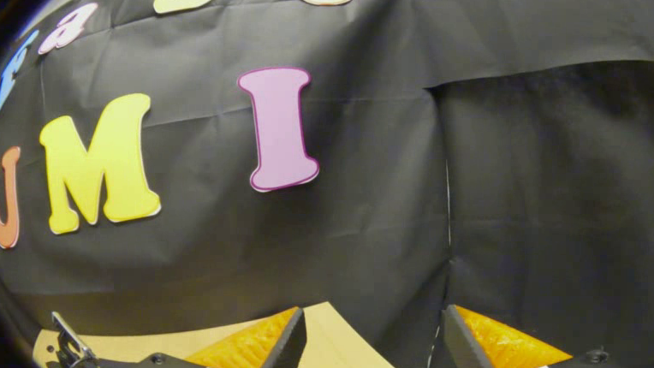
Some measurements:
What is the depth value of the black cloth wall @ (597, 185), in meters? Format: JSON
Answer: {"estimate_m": 0.38}
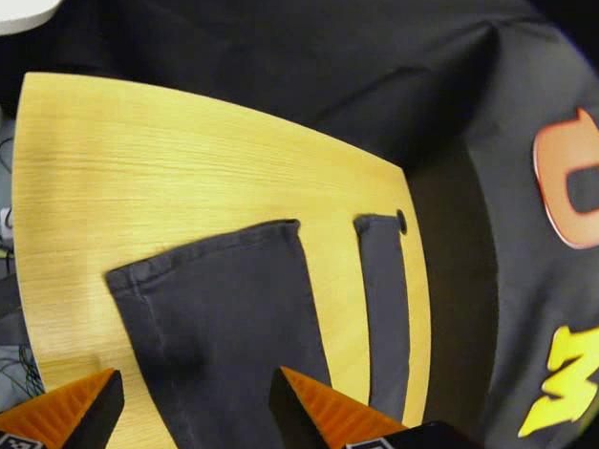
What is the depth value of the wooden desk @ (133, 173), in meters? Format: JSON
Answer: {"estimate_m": 0.17}
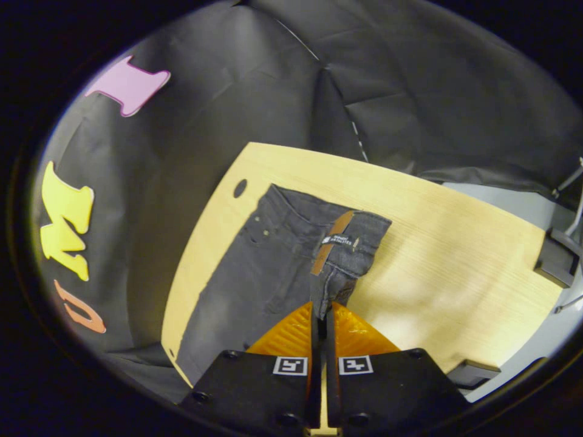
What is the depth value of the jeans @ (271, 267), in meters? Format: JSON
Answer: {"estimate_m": 0.28}
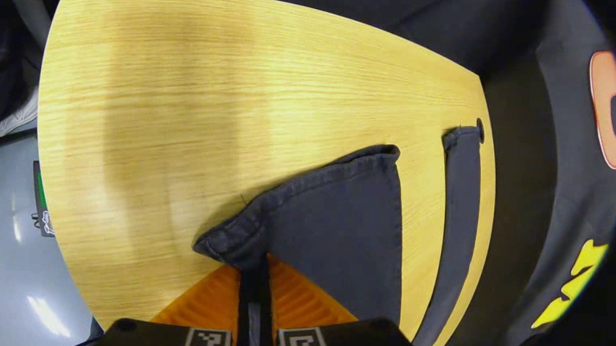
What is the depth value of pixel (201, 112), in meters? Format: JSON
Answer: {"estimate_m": 0.13}
